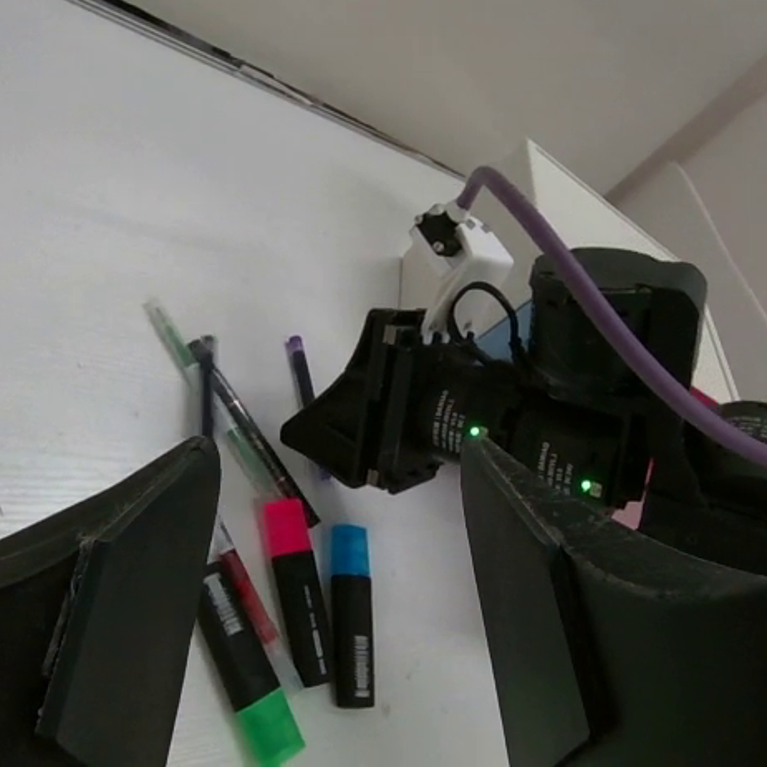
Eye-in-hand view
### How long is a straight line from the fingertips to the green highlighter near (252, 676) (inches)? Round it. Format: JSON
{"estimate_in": 9}

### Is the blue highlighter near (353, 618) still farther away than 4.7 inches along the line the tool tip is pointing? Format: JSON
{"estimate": false}

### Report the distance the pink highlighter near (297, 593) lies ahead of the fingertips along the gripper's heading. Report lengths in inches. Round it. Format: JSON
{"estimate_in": 2}

